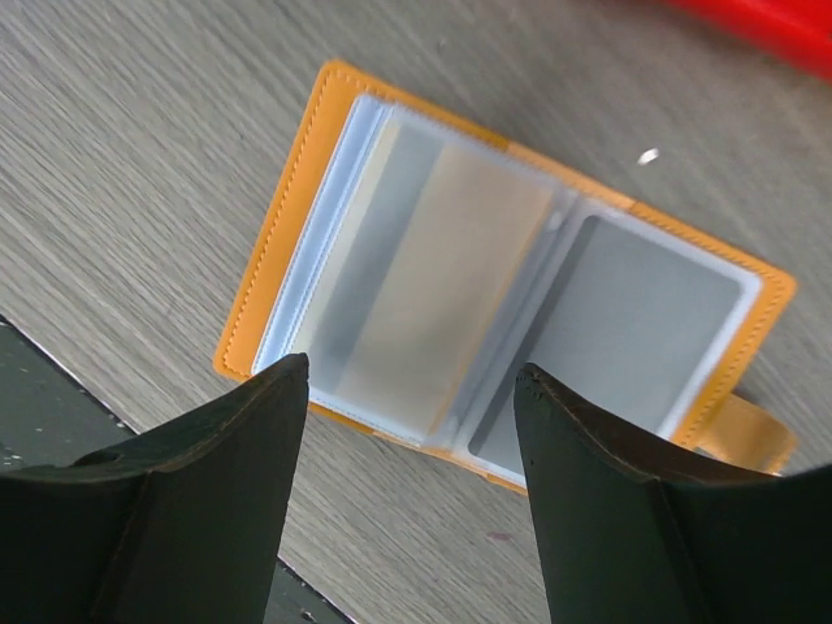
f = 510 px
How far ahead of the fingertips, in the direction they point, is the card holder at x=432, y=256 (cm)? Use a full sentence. The approach-axis offset between the TCP and the card holder at x=432, y=256 is 3.0 centimeters.
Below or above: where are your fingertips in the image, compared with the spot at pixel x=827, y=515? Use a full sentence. The fingertips appear above the spot at pixel x=827, y=515 in the image.
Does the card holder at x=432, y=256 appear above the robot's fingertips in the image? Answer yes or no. Yes.
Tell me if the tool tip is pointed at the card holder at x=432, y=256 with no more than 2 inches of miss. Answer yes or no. yes
